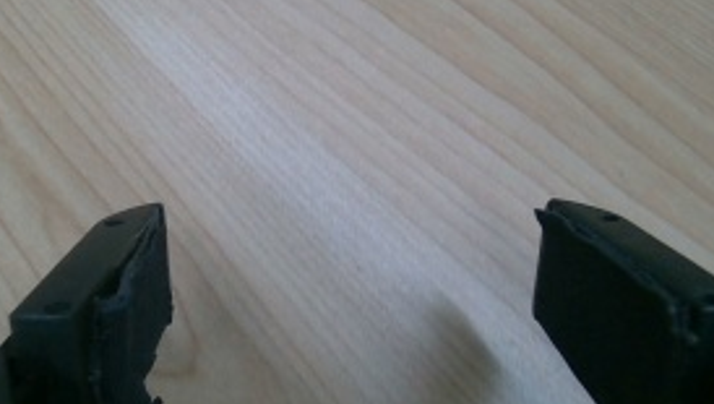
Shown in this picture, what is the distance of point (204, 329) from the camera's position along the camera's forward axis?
10.7 centimetres

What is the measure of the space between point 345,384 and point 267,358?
0.016 meters

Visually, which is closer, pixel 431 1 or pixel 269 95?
pixel 269 95

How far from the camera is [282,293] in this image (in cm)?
11.4

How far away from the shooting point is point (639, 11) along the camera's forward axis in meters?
0.172

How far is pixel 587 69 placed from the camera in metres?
0.158

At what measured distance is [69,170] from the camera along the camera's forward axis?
11.5 cm

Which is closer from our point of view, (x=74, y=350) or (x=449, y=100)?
(x=74, y=350)

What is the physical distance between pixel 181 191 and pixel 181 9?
5.2cm

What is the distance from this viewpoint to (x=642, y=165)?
147 mm

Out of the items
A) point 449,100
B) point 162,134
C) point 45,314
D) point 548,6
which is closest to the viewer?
point 45,314

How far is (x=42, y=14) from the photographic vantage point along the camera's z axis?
0.431 feet

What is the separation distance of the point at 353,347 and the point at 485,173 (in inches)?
2.09

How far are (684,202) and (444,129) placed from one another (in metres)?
0.061

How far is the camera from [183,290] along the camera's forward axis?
0.110 m

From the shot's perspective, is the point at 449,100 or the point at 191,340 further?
the point at 449,100

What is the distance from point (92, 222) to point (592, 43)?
13.8 centimetres

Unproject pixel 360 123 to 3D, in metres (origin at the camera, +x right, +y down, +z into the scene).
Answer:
(0.001, -0.019, 0.135)

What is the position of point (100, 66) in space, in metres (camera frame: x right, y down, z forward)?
(-0.061, -0.032, 0.128)

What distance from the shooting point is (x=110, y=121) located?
12.2 cm

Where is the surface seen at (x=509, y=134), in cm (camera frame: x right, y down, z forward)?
(3.7, -1.7, 14.2)

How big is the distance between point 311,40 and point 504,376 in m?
0.091

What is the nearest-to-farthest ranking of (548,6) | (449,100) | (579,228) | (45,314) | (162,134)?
(45,314) → (579,228) → (162,134) → (449,100) → (548,6)
